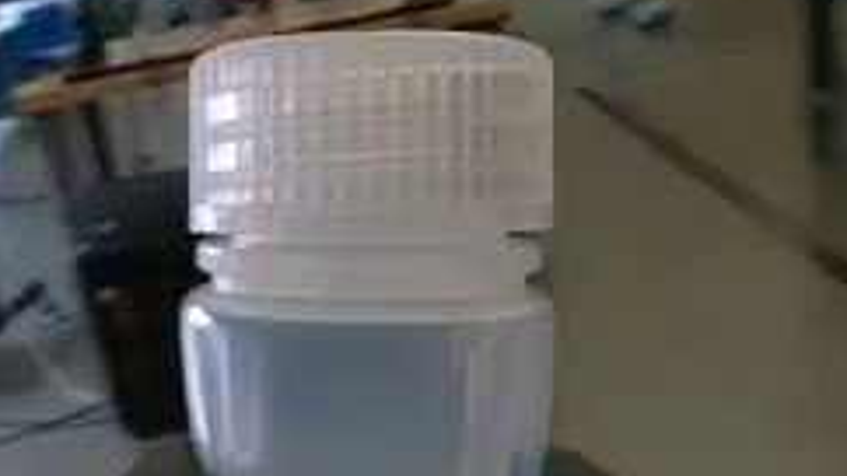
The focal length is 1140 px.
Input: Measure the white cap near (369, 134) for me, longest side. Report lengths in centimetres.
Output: 3.1 centimeters.
